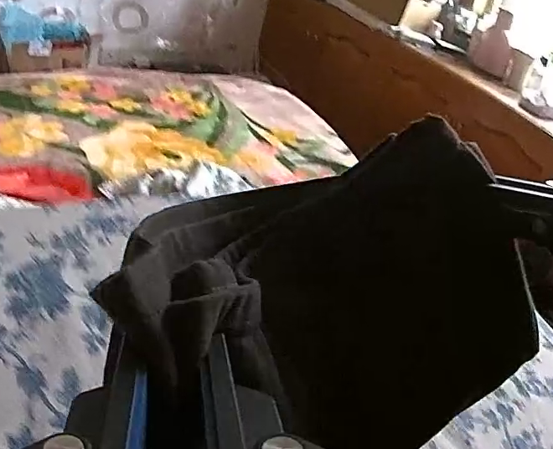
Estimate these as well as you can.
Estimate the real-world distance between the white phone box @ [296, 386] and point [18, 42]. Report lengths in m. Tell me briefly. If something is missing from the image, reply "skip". skip
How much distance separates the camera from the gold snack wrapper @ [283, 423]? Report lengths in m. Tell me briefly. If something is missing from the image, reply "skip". skip
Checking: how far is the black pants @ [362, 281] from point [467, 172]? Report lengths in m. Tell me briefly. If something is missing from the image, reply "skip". roughly 0.05 metres
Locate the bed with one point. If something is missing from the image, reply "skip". [37, 315]
